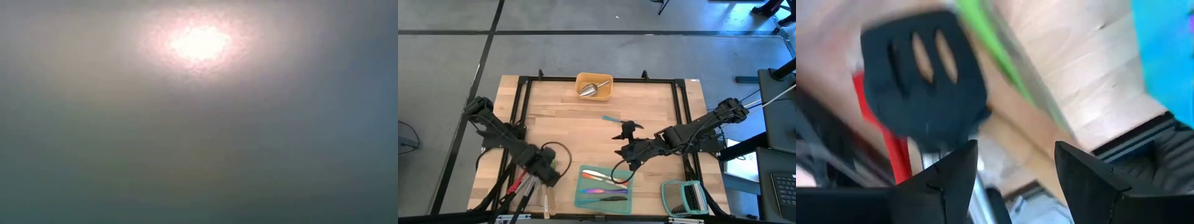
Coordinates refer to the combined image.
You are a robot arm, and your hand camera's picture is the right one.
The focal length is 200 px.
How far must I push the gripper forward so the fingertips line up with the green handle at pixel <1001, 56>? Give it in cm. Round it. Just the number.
8
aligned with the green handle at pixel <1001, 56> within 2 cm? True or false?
False.
